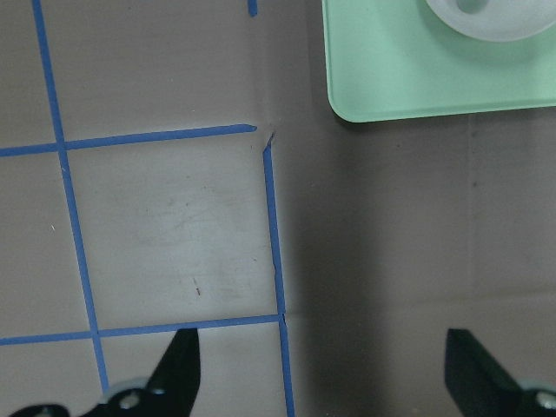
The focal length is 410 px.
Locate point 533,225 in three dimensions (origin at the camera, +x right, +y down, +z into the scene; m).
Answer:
(0.307, 0.021, 0.500)

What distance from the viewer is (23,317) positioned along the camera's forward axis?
0.519 m

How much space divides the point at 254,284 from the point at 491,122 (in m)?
0.345

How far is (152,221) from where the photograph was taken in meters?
0.496

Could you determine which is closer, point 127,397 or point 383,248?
point 127,397

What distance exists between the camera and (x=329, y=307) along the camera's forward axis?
517 millimetres

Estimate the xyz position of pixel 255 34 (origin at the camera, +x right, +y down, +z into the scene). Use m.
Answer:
(-0.033, -0.197, 0.460)

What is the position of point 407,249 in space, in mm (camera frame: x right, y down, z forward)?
(151, 52, 504)

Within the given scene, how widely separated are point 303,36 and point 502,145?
0.877 ft

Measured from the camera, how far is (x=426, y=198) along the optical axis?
49.3 cm

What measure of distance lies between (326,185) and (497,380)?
0.392 meters

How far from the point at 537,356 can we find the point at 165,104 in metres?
0.569

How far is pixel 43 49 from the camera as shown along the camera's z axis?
46.2cm

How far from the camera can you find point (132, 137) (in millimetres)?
479

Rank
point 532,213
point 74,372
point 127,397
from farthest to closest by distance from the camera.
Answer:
1. point 74,372
2. point 532,213
3. point 127,397

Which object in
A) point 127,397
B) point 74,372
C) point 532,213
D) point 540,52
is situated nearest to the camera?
point 127,397

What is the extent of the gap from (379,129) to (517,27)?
0.190 metres

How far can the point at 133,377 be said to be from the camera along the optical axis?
534 millimetres

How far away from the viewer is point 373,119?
0.471m

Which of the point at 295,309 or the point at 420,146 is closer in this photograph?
the point at 420,146

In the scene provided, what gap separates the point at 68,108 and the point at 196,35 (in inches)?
6.81

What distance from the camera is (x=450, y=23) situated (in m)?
0.449

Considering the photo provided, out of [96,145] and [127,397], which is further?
[96,145]
